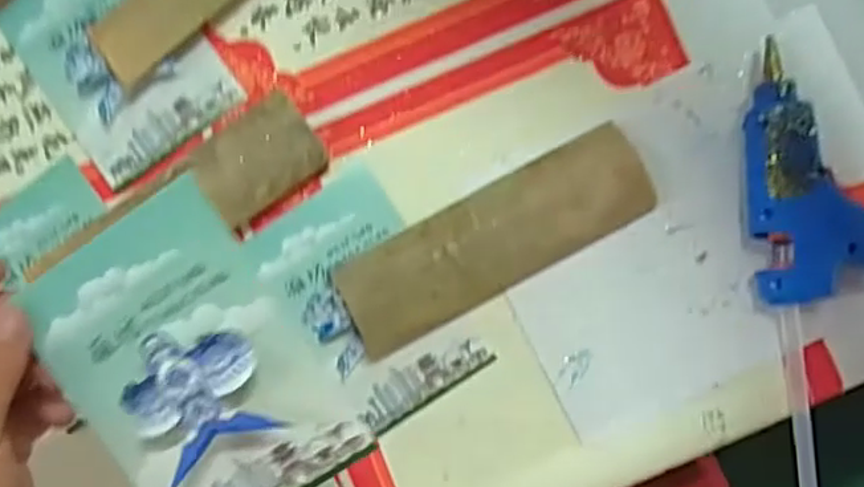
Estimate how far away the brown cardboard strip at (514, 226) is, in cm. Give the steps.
Opposite edges: (349, 316), (641, 161)
Physical size ≈ 16.4 cm
Apparent size = sqrt((641 - 349)^2 + (316 - 161)^2) = 331 px
Focal length ≈ 800 px
Distance = focal length * physical size / apparent size = 800 * 16.4 / 331 = 39.6 cm
